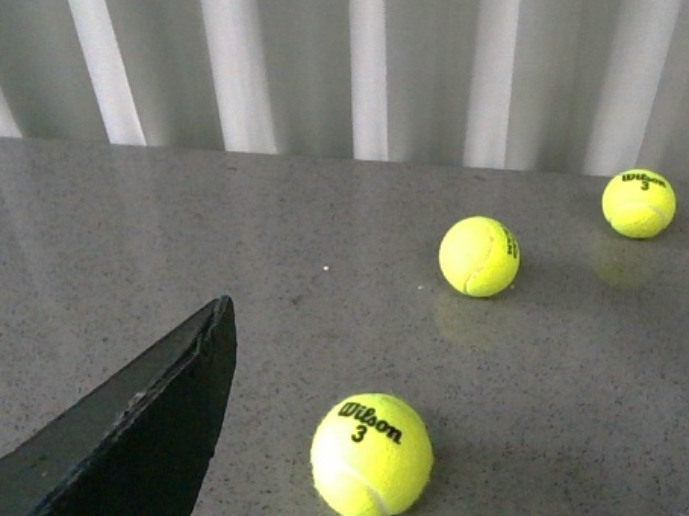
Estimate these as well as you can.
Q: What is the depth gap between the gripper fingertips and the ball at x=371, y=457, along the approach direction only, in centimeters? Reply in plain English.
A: Ignoring sideways offset, the ball at x=371, y=457 is ahead of the fingertips along the approach axis by 12.7 centimeters.
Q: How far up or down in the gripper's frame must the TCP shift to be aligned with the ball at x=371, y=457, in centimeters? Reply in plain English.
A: The up/down offset of the ball at x=371, y=457 from the tool axis, in the end effector's frame, is 20.6 centimeters down.
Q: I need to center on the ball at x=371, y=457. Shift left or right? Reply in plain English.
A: The side of the gripper that the ball at x=371, y=457 is on is the left.
